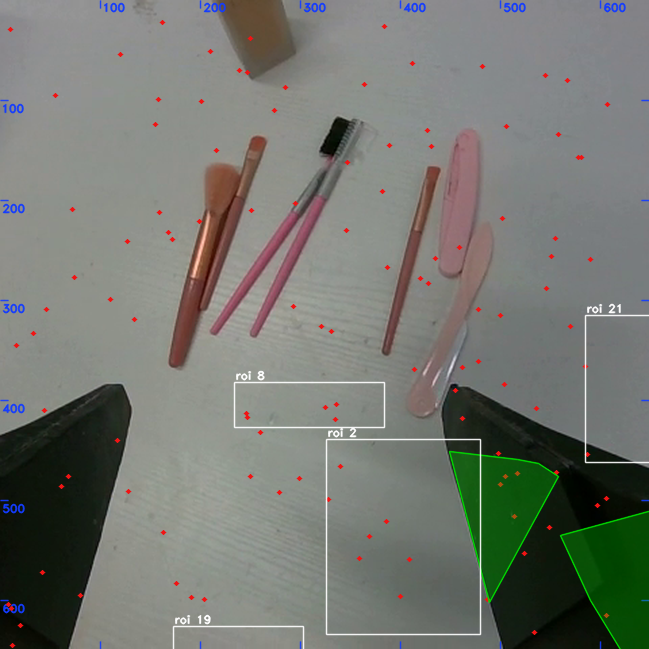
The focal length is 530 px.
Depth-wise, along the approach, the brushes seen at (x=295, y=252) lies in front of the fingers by 5.4 inches.
